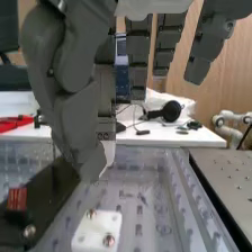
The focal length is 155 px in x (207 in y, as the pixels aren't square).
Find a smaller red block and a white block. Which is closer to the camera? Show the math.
Smaller red block: at (17, 199), depth ≈ 15.4 cm
White block: at (94, 238), depth ≈ 13.3 cm
Compare the depths: 13.3 < 15.4
Answer: white block
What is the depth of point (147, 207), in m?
0.18
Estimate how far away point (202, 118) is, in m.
2.39
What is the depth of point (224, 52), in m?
2.29
